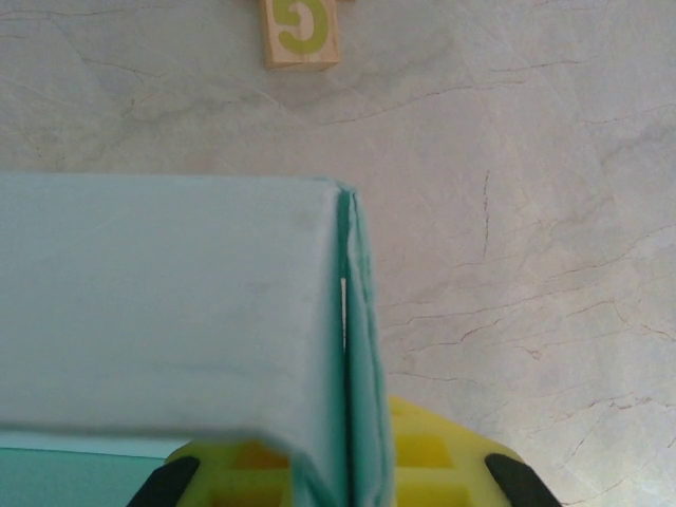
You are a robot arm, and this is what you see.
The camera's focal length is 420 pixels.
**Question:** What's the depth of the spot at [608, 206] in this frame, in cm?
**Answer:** 25 centimetres, roughly.

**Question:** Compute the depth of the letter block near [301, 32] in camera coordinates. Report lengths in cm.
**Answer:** It's about 16 centimetres away.

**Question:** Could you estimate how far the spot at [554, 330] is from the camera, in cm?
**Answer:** 25 centimetres.

